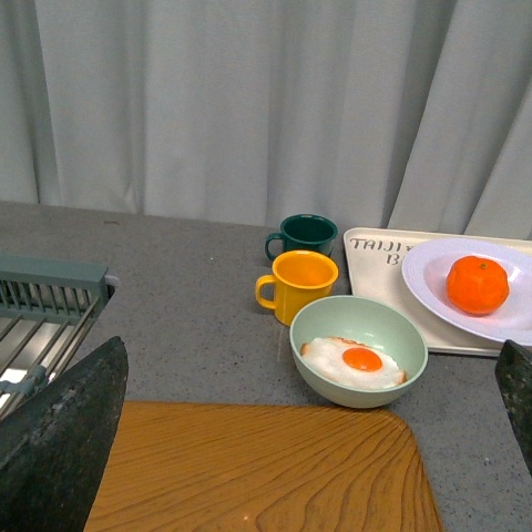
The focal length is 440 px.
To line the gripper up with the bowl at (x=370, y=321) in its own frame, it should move 102 mm right and 219 mm down.
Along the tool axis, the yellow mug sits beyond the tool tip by 378 mm.
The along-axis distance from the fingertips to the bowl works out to 309 mm.
